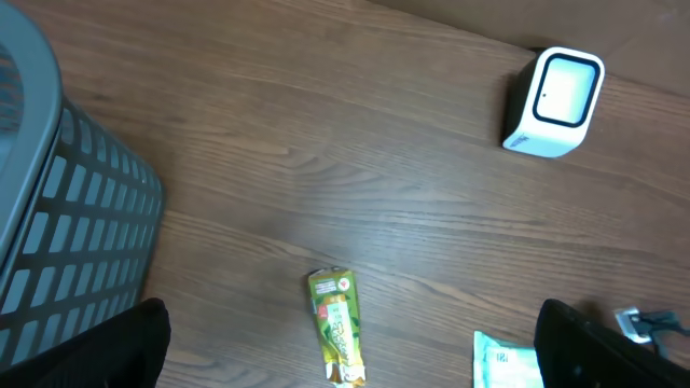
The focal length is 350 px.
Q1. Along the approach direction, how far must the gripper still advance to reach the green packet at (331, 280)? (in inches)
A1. Projected onto the approach axis, the distance from the fingertips to the green packet at (331, 280) comes to 10.2 inches.

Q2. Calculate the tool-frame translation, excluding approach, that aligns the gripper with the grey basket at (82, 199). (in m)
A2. The in-plane displacement from the gripper axis to the grey basket at (82, 199) amounts to 0.193 meters to the left and 0.042 meters down.

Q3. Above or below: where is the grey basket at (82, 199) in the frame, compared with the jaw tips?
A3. In the frame, the grey basket at (82, 199) is above the jaw tips.

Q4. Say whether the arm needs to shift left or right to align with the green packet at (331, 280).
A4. Aligning the TCP with the green packet at (331, 280) requires a shift to the left.

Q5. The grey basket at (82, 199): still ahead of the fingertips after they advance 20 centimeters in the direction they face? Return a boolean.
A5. False

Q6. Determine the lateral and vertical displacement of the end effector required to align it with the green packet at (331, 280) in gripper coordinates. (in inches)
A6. Aligning the claw with the green packet at (331, 280) in the end effector's frame takes 0.7 inches to the left and 8.0 inches down.

